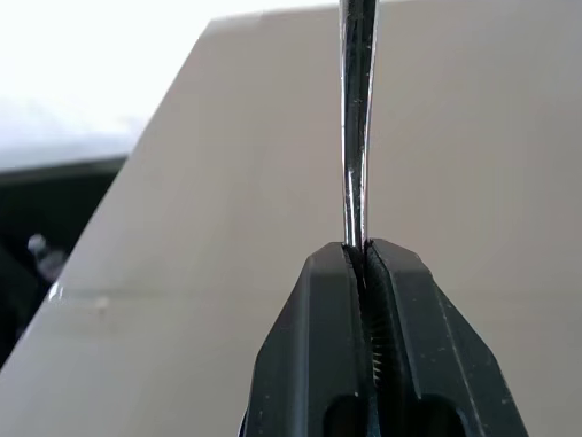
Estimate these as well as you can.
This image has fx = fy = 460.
camera to pixel 411,279 distance pls
roughly 73 mm

Quick one: depth of pixel 64,398?
roughly 237 mm

Checking: how far is pixel 335,305 from my camera right now?
roughly 67 mm

Depth check: which is nearer the camera, pixel 350,315 or pixel 63,293?
pixel 350,315

Depth reading at pixel 377,415?
roughly 65 mm

what is distance of pixel 404,354 to the camera
roughly 60 mm

